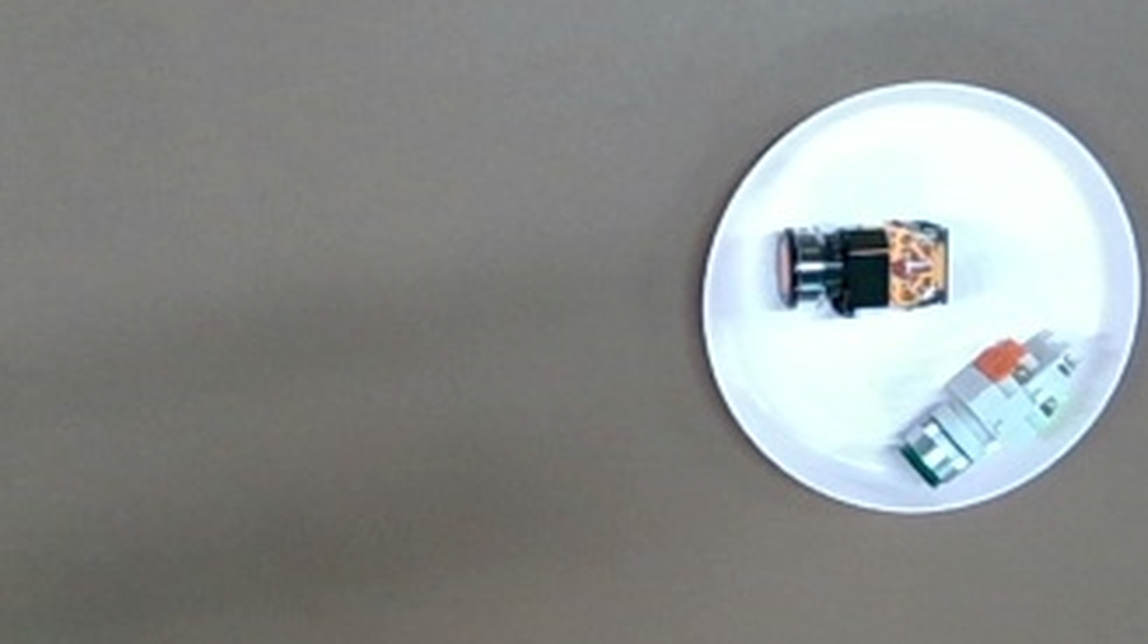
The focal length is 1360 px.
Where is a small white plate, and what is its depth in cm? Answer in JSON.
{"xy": [820, 390], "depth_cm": 59.7}
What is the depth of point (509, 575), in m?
0.620
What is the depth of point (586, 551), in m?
0.618
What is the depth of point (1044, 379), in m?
0.568
